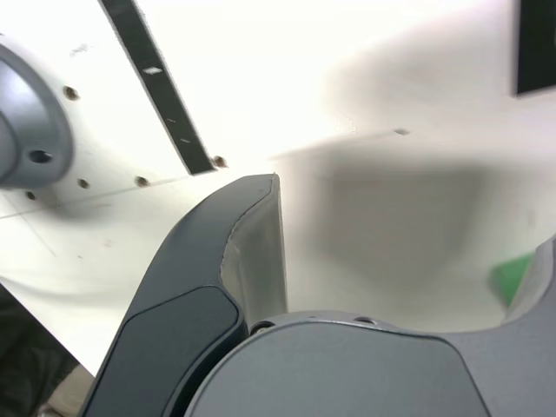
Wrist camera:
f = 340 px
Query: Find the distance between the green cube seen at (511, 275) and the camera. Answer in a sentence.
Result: I'd estimate 222 millimetres.
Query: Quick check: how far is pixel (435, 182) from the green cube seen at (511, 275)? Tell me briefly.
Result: Just about 90 millimetres.
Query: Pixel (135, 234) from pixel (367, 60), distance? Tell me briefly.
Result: 214 millimetres
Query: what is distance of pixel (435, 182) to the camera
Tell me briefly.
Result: Somewhere near 198 millimetres.
